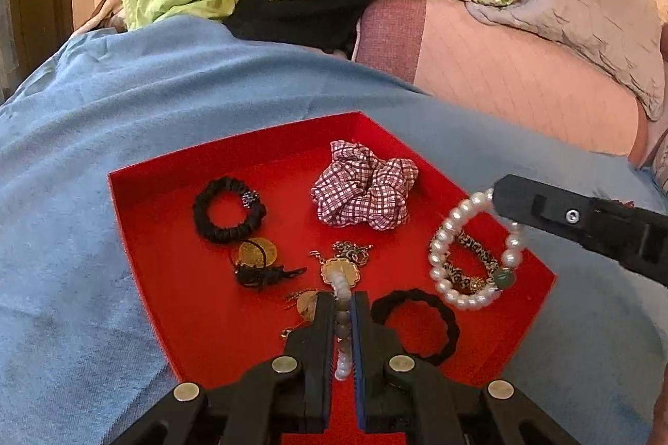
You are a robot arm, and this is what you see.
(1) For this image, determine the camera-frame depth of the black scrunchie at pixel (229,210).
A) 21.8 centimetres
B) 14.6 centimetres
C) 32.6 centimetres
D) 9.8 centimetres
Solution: A
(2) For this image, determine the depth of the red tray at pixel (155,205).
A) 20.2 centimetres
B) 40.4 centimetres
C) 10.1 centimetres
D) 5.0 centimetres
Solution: A
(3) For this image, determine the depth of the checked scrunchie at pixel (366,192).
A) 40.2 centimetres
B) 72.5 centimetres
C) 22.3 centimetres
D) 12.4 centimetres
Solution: C
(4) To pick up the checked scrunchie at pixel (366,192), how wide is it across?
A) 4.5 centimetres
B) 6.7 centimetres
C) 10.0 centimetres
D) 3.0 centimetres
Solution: B
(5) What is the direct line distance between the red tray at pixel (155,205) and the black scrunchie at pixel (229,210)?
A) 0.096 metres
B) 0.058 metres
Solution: B
